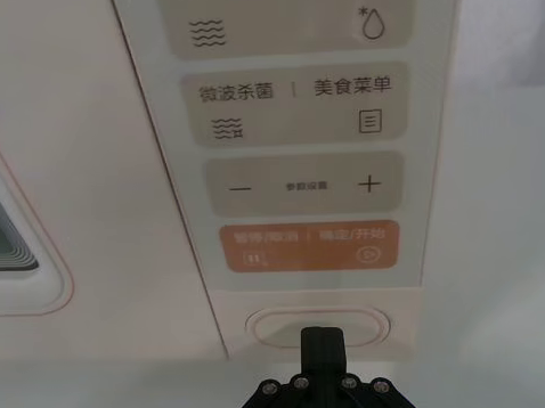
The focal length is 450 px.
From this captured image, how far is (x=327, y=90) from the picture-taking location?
0.11 m

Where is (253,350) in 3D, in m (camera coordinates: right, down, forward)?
(-0.008, 0.062, 0.194)

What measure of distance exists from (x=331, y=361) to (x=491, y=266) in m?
0.14

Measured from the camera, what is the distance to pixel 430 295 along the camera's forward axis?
0.23 meters

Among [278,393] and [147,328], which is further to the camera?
[147,328]

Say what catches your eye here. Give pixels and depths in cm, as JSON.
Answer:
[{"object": "button", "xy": [320, 319], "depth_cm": 17.6}]

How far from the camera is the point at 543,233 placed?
0.26m

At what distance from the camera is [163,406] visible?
20.7 cm

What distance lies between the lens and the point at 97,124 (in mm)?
127

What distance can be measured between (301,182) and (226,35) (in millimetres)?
47

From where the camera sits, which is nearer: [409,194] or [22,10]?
[22,10]

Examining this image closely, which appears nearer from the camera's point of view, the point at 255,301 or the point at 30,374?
the point at 255,301

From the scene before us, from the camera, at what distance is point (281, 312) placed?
0.574 ft

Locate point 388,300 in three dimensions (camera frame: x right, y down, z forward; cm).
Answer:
(4.3, 3.6, 16.6)

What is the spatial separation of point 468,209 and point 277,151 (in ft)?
0.65

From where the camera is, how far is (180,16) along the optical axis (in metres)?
0.10

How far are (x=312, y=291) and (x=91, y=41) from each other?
108 mm

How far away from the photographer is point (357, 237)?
5.72 inches
